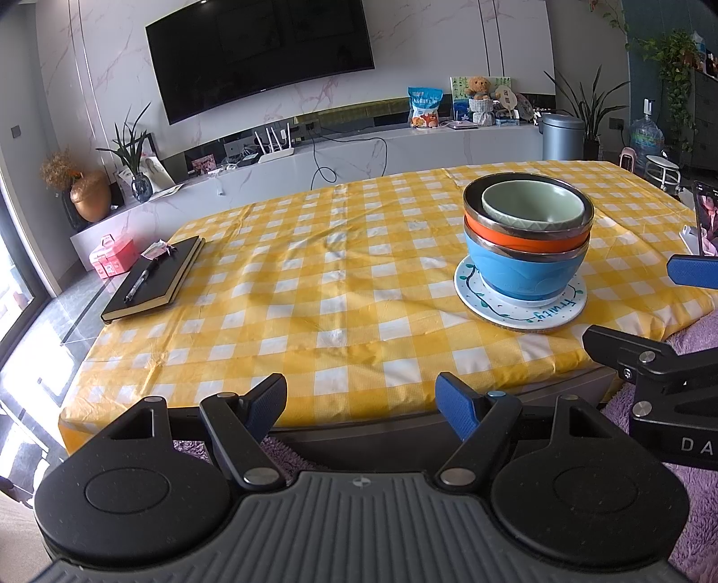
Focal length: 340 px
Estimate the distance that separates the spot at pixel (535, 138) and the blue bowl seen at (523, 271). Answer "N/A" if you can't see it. Estimated: 186.8 centimetres.
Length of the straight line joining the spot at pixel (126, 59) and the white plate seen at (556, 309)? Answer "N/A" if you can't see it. That's roughly 250.6 centimetres.
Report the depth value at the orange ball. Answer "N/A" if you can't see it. N/A
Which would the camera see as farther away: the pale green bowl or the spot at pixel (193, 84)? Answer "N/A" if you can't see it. I think the spot at pixel (193, 84).
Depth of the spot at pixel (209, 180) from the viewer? The spot at pixel (209, 180) sits about 168.9 centimetres away.
